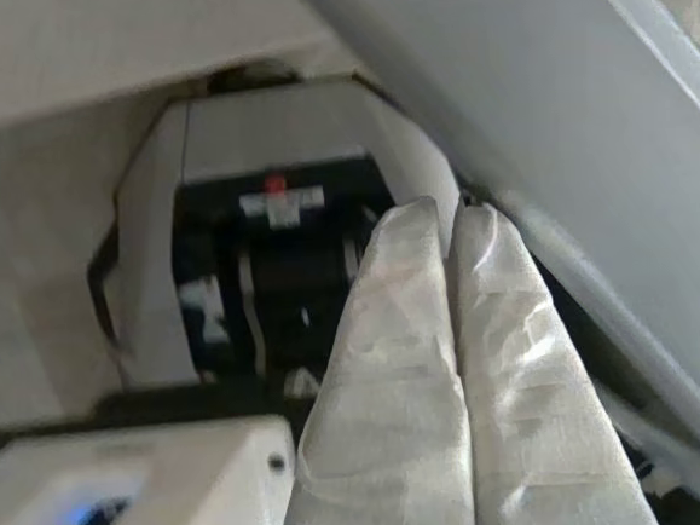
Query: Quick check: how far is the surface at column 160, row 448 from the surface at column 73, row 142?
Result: Best guess: 860 mm.
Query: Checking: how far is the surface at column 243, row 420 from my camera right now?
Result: Estimated at 498 mm.
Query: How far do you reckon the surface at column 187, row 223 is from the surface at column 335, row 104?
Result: Close to 253 mm.
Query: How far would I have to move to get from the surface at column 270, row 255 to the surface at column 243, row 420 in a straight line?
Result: It's about 561 mm.
